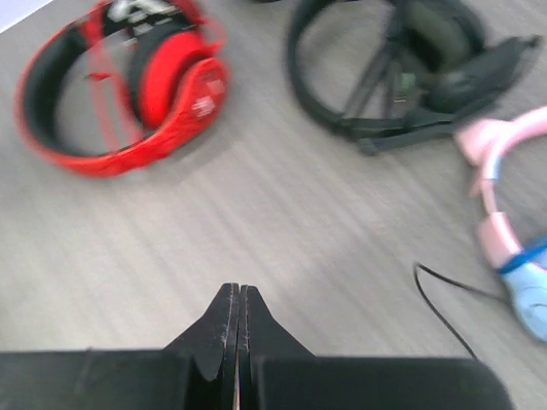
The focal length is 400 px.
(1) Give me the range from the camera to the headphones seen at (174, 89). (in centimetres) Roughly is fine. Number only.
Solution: 31
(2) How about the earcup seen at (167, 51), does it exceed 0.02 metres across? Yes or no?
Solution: yes
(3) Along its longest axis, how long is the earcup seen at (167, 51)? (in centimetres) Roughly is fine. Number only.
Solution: 8
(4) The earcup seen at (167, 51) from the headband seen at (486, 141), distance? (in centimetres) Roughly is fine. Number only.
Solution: 27
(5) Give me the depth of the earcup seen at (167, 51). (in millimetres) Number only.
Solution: 303
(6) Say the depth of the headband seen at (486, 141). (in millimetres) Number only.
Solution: 328
